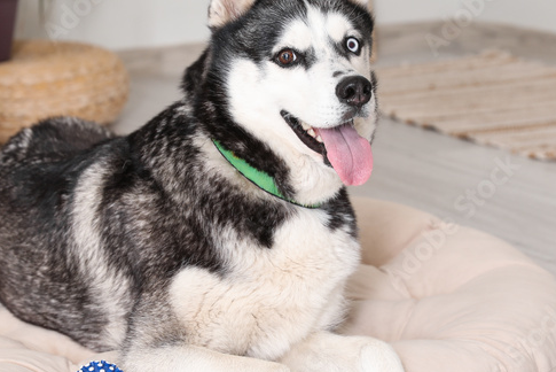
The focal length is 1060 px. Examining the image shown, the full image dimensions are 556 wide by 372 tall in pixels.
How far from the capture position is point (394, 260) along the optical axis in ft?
8.24

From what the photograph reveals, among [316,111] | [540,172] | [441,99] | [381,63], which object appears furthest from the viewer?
[381,63]

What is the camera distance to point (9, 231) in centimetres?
214

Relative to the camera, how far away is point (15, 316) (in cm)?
218

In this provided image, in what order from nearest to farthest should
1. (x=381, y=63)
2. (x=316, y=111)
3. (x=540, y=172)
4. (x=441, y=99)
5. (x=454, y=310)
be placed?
1. (x=316, y=111)
2. (x=454, y=310)
3. (x=540, y=172)
4. (x=441, y=99)
5. (x=381, y=63)

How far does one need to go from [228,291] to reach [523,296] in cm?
64

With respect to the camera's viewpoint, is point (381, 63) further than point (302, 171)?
Yes

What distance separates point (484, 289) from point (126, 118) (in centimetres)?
236

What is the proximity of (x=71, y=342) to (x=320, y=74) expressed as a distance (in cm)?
77

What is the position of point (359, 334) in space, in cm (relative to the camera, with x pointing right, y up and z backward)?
(16, -30, -217)

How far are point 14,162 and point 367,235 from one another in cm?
88

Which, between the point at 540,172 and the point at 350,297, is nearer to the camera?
the point at 350,297

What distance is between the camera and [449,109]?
14.9ft

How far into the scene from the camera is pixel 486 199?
3.39 metres

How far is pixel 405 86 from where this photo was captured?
4975 mm

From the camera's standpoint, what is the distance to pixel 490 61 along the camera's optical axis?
18.0 feet

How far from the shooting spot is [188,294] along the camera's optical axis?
1783 mm

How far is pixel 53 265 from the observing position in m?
2.04

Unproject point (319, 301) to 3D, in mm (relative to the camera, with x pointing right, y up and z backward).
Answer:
(72, -202, -1864)

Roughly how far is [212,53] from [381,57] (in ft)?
13.0

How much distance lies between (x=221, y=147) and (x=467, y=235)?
2.80 feet

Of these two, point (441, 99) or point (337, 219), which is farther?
point (441, 99)

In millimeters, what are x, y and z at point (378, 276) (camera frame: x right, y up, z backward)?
(227, -205, -2429)
